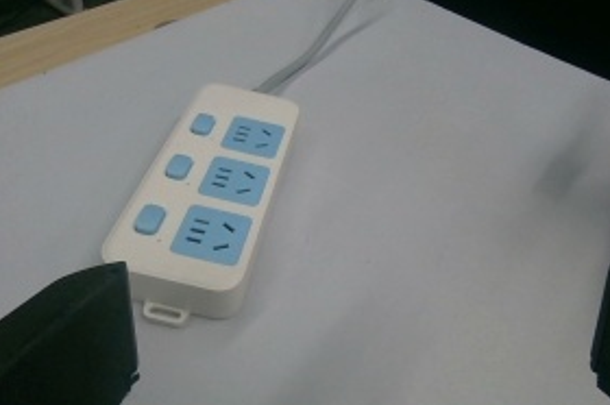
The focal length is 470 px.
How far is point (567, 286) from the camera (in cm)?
30.1
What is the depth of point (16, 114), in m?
0.32
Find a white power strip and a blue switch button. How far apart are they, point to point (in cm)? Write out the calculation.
White power strip: at (184, 236), depth ≈ 23.8 cm
Blue switch button: at (151, 216), depth ≈ 24.1 cm
Difference across the image ≈ 2.0 cm
Depth difference = 24.1 - 23.8 = 0.3 cm
Distance = √(difference across the image² + depth difference²) = √(2.0² + 0.3²) = 2.0 cm
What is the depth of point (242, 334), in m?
0.24
